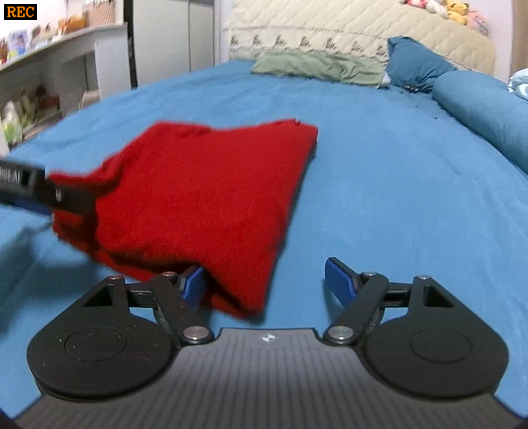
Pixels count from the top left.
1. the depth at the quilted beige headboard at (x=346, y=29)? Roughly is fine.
110 cm
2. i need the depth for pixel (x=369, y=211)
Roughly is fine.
20 cm
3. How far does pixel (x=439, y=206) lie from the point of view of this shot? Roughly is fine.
21 cm
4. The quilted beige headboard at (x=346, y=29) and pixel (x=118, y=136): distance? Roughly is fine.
138 cm
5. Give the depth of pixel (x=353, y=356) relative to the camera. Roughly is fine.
5 cm
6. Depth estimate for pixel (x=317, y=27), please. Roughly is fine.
115 cm
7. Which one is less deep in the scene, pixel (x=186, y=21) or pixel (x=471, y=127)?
pixel (x=471, y=127)
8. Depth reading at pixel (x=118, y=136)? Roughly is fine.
33 cm
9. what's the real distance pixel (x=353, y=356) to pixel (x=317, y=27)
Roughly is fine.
157 cm
